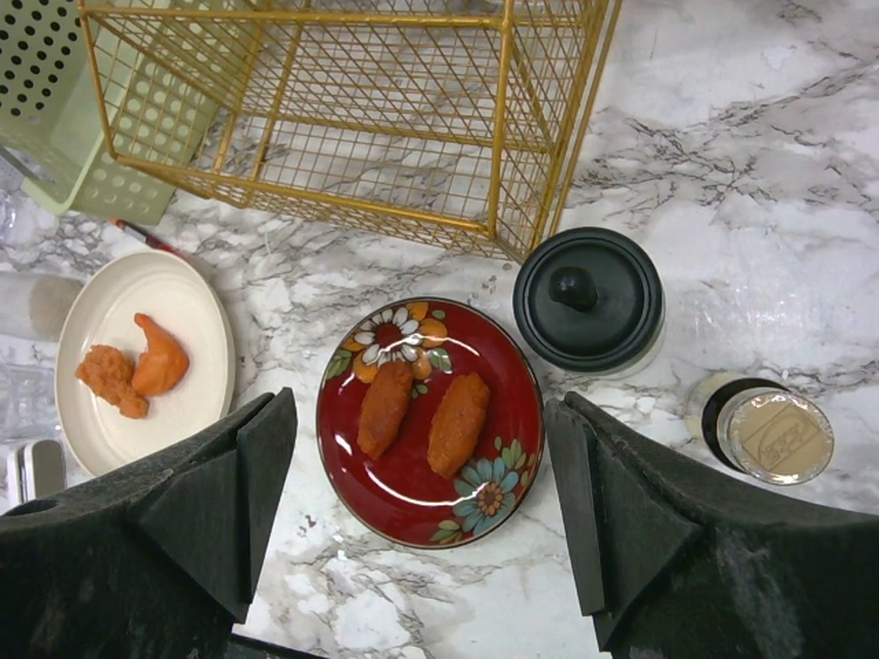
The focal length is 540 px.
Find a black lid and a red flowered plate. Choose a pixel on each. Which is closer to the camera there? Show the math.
Black lid: at (587, 298), depth ≈ 19.9 cm
Red flowered plate: at (419, 508), depth ≈ 35.0 cm
Comparison: 19.9 < 35.0
Closer to the camera: black lid
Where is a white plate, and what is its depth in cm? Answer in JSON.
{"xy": [157, 284], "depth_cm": 46.5}
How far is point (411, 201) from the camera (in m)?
0.385
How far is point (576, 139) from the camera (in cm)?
34.5
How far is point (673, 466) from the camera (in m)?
0.091
